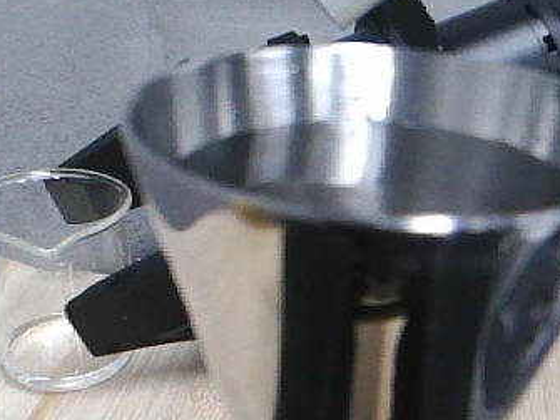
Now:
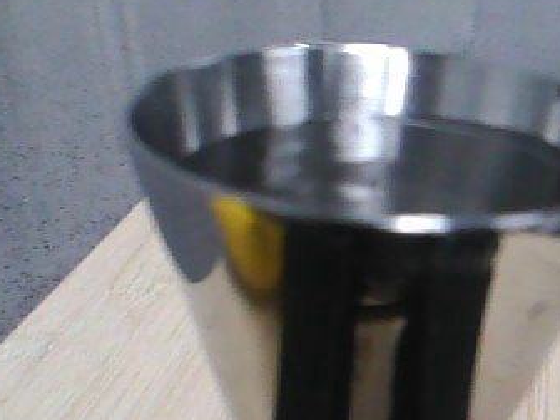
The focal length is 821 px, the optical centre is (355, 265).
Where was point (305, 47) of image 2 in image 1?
moved
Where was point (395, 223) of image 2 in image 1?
moved
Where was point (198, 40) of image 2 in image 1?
[5, 115]
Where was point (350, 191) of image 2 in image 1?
moved
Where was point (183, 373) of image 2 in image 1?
out of view
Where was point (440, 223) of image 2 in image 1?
moved
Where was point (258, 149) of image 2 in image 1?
moved
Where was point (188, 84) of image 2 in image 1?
moved
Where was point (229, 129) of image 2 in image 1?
moved
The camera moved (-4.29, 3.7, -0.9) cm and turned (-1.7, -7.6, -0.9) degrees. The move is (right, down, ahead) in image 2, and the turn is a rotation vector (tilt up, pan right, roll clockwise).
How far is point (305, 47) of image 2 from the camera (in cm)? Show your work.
Same point in image 1: it moved, so can't triangulate
Depth by eye ≈ 9.5 cm
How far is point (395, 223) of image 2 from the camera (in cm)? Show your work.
Same point in image 1: it moved, so can't triangulate
Depth by eye ≈ 5.7 cm
